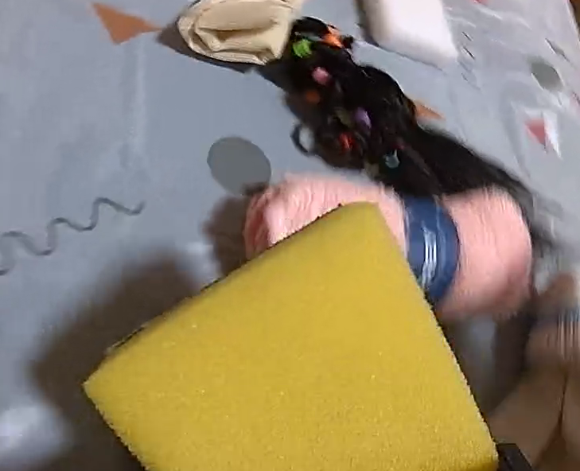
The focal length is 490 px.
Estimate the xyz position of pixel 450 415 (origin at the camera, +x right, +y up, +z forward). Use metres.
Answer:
(0.033, -0.037, 0.092)

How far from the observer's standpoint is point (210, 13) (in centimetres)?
20.5

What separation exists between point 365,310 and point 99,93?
153 mm

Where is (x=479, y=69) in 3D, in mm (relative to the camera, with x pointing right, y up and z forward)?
(136, 129, 332)

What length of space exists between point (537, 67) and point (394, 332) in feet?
1.15

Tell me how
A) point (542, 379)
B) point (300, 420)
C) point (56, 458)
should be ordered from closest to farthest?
1. point (300, 420)
2. point (56, 458)
3. point (542, 379)

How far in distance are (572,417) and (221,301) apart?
178 millimetres

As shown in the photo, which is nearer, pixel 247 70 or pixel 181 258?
pixel 181 258

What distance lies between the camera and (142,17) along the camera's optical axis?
0.21m

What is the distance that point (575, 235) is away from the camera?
305 mm

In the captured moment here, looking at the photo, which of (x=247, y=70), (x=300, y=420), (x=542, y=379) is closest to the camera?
(x=300, y=420)

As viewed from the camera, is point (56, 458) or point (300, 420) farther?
point (56, 458)

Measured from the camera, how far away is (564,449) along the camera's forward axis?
174 mm

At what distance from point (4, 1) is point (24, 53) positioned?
0.04 meters

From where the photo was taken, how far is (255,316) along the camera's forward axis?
0.09 metres

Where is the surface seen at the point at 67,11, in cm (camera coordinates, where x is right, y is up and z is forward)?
(-10.5, 10.8, 19.6)

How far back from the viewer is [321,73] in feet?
0.69

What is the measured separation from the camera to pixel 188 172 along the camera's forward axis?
0.622 ft

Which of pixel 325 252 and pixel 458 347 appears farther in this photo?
pixel 458 347

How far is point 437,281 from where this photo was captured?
0.587ft

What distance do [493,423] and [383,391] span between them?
135 millimetres

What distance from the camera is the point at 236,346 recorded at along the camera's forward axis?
0.09 metres

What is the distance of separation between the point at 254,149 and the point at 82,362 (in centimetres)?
11.4
